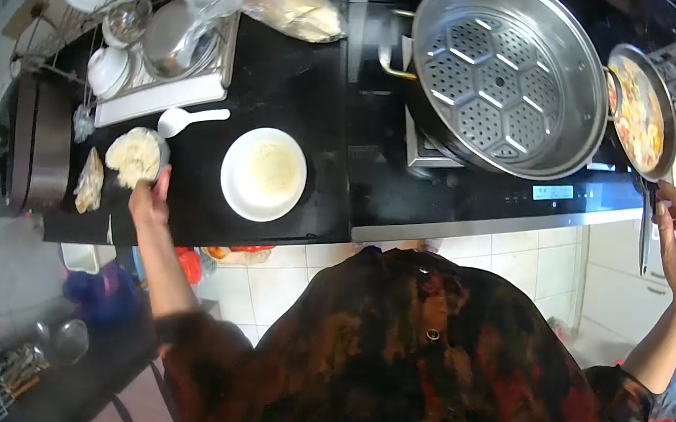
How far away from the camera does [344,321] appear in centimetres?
27.3

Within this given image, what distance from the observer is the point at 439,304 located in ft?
0.91

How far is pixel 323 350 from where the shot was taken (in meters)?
0.25

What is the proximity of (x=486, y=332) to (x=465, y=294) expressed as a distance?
54 mm

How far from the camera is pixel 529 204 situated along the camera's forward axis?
51.9cm

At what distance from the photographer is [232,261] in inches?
44.87

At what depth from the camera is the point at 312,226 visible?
559 mm

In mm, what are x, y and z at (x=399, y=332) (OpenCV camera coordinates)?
(54, 114, 257)

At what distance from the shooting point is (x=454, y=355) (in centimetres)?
22.2

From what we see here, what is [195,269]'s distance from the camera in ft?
3.42

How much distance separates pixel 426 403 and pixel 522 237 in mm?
1363

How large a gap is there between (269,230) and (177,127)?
0.28 metres

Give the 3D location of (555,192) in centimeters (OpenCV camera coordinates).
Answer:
(46.5, -3.9, 51.2)

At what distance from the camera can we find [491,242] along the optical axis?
49.38 inches

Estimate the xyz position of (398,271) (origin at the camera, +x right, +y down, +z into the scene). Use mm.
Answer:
(67, 70, 325)
